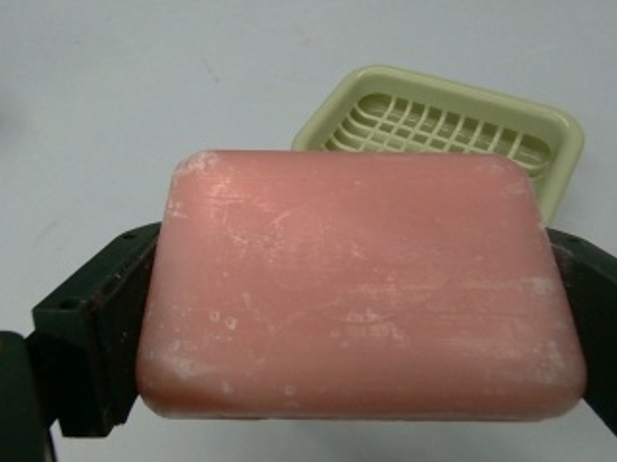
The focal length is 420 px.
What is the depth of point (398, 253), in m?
0.075
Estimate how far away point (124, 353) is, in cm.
7.2
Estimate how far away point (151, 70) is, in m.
0.321
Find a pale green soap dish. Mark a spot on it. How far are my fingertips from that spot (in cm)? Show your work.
Where the fingertips would meet: at (342, 255), depth ≈ 11.2 cm
Pale green soap dish: at (394, 110), depth ≈ 23.8 cm
Forward = object depth - fingertip depth = 23.8 - 11.2 = 12.6 cm
Right of the fingertips ≈ 3.9 cm
Down from the fingertips ≈ -7.5 cm
Total distance = √(forward² + right² + down²) = √(12.6² + 3.9² + (-7.5)²) = 15.2 cm
